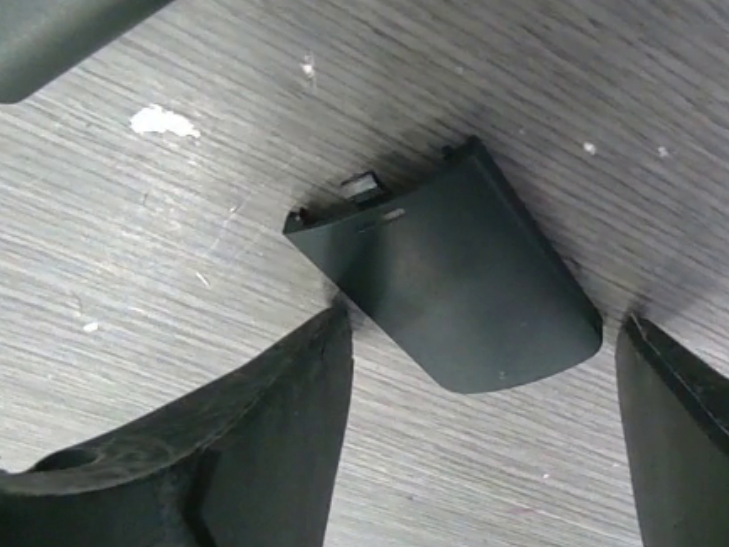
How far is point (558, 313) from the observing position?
134mm

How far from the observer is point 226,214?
136mm

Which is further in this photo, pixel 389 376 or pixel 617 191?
pixel 389 376

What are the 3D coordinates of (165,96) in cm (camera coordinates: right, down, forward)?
(-3.0, -2.7, 11.8)

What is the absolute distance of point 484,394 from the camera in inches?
6.62

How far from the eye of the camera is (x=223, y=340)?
0.543 ft

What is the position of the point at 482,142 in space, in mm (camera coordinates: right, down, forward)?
(19, -21, 114)

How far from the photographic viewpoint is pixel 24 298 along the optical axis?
164mm

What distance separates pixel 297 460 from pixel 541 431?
0.086 meters

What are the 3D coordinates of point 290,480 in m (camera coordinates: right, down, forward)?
(-0.010, 0.029, 0.106)

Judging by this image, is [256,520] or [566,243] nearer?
[256,520]

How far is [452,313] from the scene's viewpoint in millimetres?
135

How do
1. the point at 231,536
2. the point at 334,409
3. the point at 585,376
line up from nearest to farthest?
1. the point at 231,536
2. the point at 334,409
3. the point at 585,376

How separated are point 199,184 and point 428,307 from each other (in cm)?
4.5

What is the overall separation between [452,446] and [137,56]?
121 mm

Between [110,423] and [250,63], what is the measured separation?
122 mm

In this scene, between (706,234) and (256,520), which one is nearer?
(256,520)

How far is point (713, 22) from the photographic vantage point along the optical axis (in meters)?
0.092

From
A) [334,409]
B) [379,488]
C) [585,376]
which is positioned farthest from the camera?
[379,488]

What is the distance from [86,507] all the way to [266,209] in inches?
3.21

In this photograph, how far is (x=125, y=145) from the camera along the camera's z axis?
12.7cm

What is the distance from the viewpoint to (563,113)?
0.351ft
